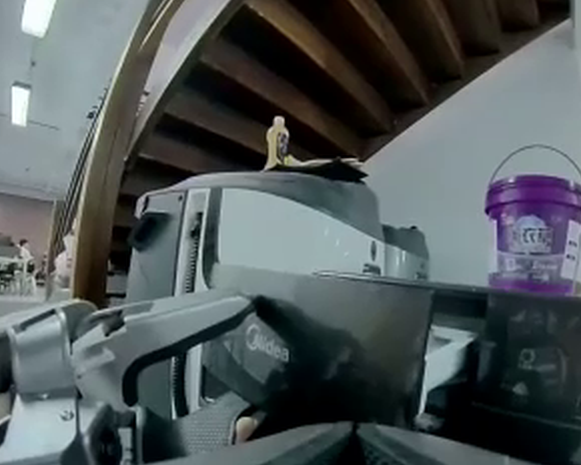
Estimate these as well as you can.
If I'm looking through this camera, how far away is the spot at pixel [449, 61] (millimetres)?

1431 millimetres

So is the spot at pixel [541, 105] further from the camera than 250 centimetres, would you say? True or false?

false

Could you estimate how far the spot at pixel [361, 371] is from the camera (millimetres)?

125 millimetres

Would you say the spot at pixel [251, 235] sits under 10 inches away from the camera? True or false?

false

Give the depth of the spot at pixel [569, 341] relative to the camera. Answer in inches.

5.7 inches

